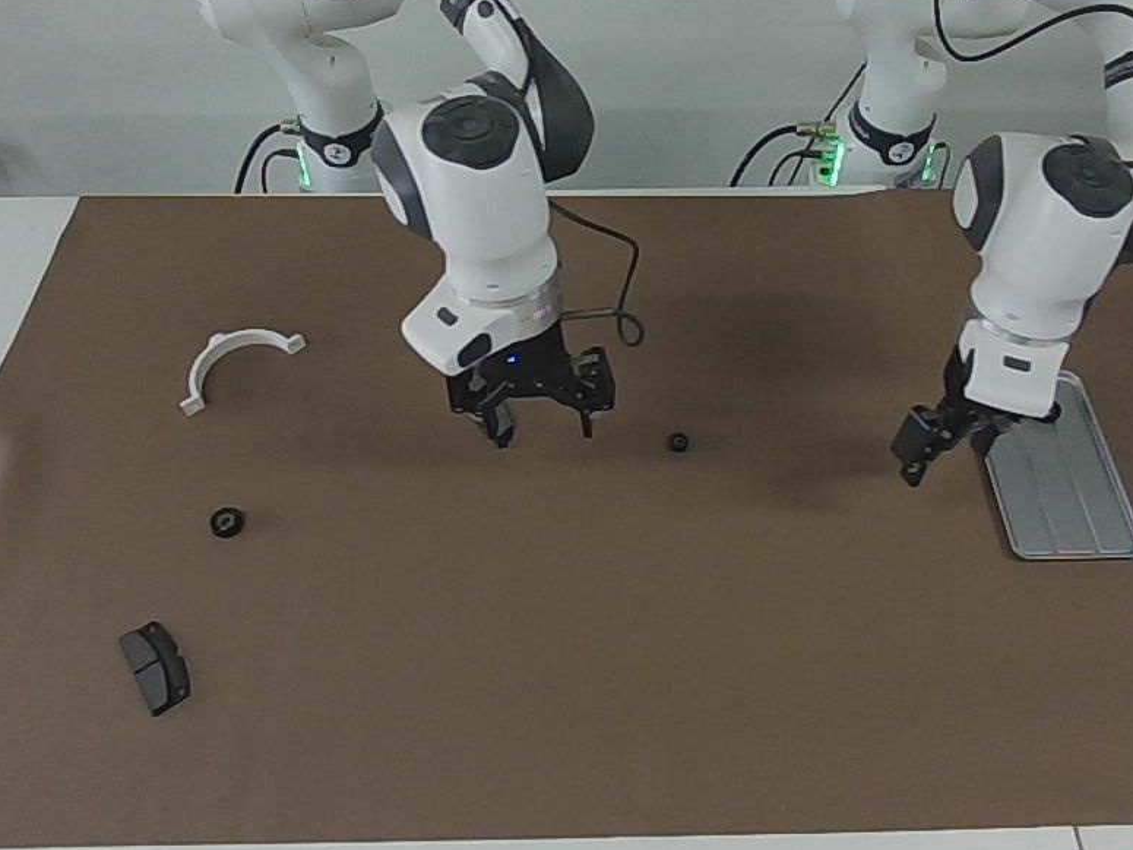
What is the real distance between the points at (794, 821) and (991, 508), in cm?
39.0
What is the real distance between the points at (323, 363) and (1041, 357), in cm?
77.7
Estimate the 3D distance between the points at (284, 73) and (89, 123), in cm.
95.1
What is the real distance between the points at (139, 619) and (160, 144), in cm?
137.5
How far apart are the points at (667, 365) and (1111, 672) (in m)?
0.56
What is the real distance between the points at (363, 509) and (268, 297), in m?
0.34
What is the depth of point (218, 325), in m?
1.09
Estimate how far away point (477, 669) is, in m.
0.86
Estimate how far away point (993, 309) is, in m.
0.72
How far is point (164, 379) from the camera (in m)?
1.05
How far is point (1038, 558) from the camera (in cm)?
93.3
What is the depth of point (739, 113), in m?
1.94
